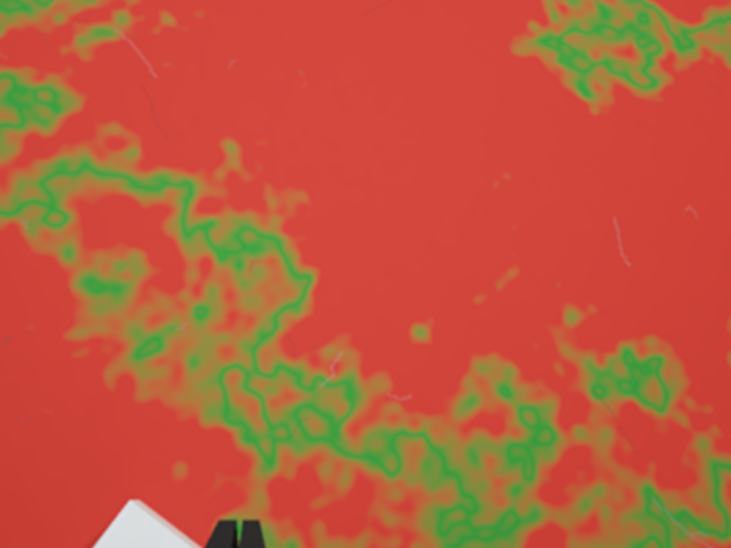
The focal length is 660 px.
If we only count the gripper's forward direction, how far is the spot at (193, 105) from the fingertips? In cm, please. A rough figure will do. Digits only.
11
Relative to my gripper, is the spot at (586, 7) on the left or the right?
right
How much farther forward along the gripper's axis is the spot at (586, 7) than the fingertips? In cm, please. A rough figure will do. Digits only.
15
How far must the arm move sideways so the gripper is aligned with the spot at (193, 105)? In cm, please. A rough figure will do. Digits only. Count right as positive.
-2
